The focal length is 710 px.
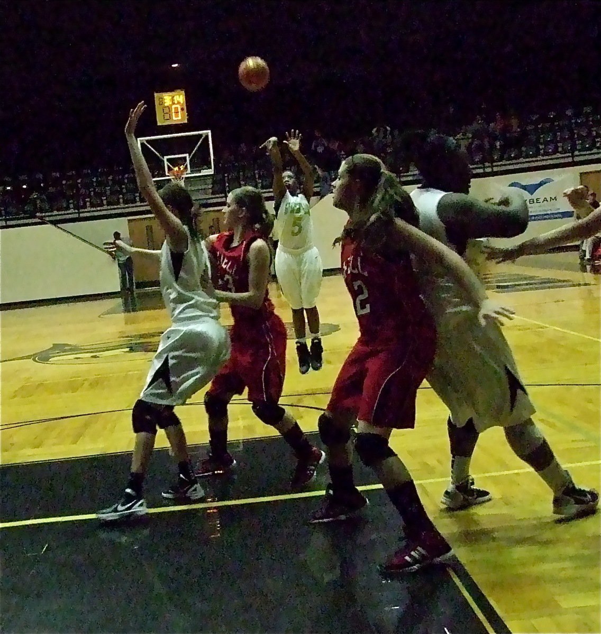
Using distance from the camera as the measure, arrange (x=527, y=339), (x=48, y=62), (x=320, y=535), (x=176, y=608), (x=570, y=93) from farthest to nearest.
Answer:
(x=570, y=93), (x=48, y=62), (x=527, y=339), (x=320, y=535), (x=176, y=608)

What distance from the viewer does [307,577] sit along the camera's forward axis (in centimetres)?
278

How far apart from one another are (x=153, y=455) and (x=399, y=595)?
2.39 meters

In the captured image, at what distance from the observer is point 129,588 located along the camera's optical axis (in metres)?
2.82

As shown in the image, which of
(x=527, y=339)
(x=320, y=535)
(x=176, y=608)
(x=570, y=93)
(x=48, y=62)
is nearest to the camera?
(x=176, y=608)

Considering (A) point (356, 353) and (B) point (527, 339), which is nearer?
(A) point (356, 353)

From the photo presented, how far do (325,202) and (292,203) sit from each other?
12.2 meters

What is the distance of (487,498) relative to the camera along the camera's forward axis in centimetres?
344

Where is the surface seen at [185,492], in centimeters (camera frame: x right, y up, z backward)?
(-60, -92, -375)

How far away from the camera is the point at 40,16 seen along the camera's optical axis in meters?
12.4

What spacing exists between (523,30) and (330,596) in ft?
64.0

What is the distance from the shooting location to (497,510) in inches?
131

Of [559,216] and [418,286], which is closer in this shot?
[418,286]

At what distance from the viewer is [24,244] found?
1878 cm

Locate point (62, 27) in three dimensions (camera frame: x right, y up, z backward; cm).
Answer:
(-458, 558, -1376)

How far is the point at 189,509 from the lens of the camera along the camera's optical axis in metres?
3.62

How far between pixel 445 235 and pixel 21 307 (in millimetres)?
17213

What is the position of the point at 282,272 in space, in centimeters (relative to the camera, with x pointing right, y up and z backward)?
(-18, 46, -745)

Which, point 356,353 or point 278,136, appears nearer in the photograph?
point 356,353

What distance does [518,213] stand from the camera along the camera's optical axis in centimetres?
278

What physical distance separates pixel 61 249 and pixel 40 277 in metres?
0.94

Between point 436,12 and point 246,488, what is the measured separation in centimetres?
1650

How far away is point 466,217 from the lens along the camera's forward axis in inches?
110
